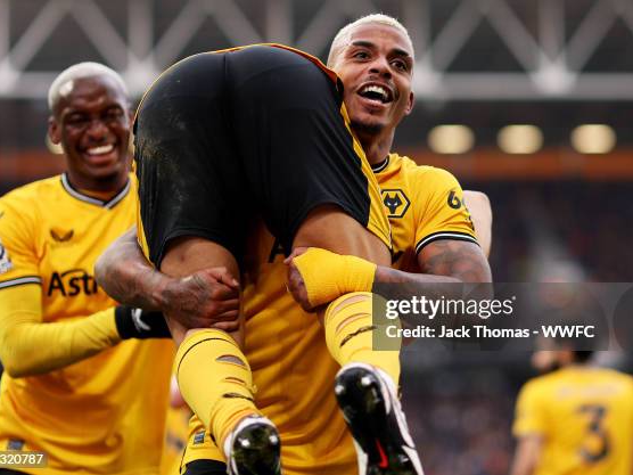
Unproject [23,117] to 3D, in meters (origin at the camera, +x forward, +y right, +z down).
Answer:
(21.00, -5.21, -2.12)

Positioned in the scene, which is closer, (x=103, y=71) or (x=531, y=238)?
(x=103, y=71)

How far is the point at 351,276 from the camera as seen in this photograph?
3.37 m

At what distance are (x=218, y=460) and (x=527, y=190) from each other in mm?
22734

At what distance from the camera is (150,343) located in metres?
5.09

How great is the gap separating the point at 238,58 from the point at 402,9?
12.7 meters

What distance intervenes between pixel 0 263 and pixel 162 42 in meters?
10.5

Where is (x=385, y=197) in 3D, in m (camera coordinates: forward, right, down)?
(4.15, 0.24, -0.14)

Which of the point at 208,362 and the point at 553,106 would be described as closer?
the point at 208,362

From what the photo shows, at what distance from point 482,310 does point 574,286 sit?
97.1 inches

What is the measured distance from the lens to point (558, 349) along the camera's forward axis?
8.02 m

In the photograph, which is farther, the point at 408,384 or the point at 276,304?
the point at 408,384

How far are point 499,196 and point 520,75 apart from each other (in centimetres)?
648

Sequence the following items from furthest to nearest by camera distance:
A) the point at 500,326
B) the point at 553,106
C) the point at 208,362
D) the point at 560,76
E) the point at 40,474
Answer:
the point at 553,106
the point at 560,76
the point at 40,474
the point at 500,326
the point at 208,362

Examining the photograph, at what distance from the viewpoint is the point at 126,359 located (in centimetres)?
503

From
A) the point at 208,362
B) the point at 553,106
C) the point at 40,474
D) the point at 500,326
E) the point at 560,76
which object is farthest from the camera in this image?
the point at 553,106

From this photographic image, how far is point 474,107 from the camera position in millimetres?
21877

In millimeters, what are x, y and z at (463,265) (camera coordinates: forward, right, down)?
(3886, 483, 93)

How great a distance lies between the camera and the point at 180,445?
8.68 meters

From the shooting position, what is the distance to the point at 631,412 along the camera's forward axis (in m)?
8.90

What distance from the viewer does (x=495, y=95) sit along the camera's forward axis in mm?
16937

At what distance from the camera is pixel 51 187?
5.30 metres

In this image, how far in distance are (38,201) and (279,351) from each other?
188 centimetres
